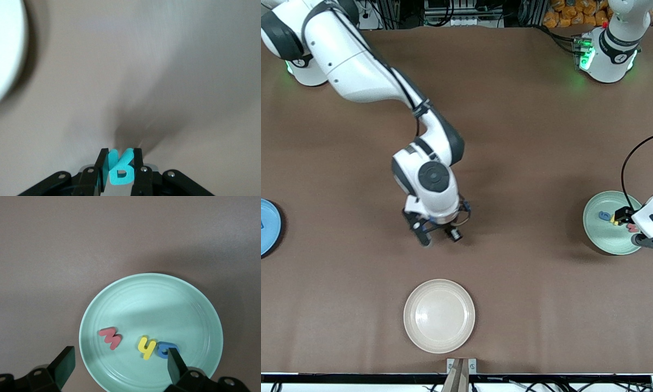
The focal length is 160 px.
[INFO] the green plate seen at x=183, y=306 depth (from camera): 23 centimetres.
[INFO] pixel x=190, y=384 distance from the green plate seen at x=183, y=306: 14 centimetres.
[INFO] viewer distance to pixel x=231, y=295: 23 centimetres.
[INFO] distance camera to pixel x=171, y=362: 14 centimetres.
